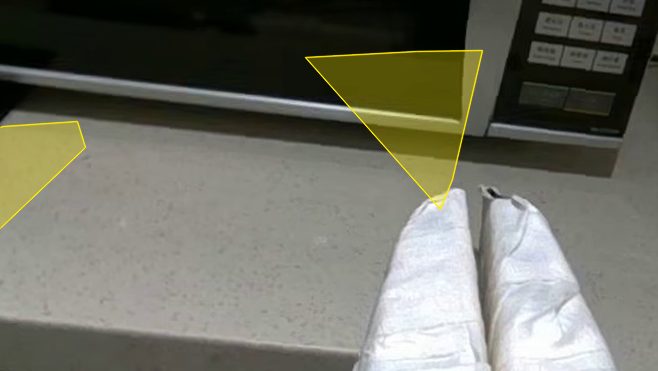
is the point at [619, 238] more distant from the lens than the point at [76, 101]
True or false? false
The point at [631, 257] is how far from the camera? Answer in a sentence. Seen from the camera, the point at [631, 257] lies at a depth of 47.0 centimetres.
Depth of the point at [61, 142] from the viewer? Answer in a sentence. Measured from the camera, the point at [61, 142] is 53.2 centimetres away.
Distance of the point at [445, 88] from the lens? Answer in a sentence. From the viewpoint of this photo, the point at [445, 88] is 52.3 centimetres away.
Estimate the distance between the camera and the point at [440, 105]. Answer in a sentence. From the viewpoint of this photo, the point at [440, 105] is 53.1 centimetres away.
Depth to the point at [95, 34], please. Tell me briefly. The point at [95, 34] is at a depth of 52.9 centimetres.
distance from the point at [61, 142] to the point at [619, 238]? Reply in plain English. Straight-line distance, the point at [61, 142] to the point at [619, 238]: 37.8 centimetres.
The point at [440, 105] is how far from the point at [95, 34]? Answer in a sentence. The vector from the point at [95, 34] to the point at [440, 105] has a length of 23.4 centimetres.
